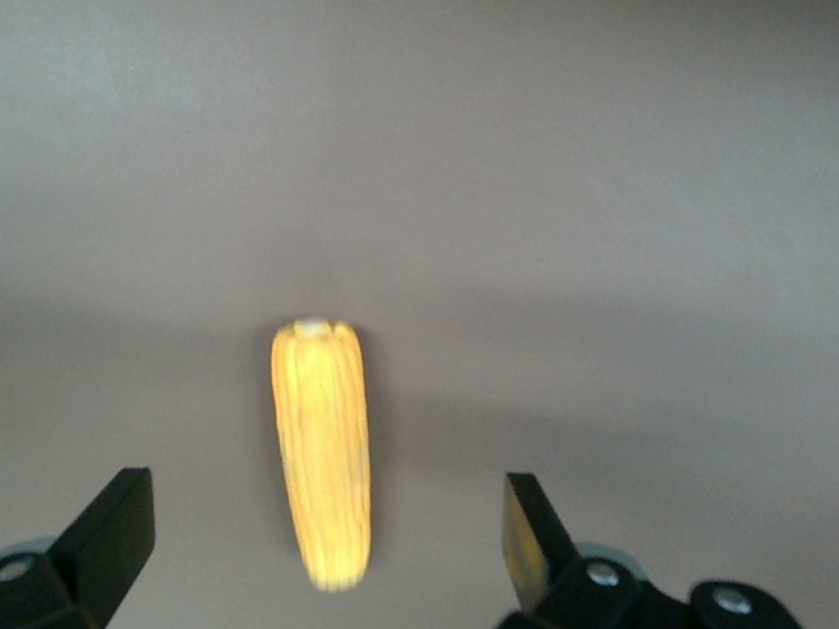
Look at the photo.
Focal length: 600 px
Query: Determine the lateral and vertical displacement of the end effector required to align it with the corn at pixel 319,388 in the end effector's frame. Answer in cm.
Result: Left by 1.7 cm / down by 2.4 cm.
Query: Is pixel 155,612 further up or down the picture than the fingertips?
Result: Down.
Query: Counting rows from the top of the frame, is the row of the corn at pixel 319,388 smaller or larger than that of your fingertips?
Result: Smaller.
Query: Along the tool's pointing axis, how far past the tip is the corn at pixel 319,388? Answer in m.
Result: About 0.158 m.
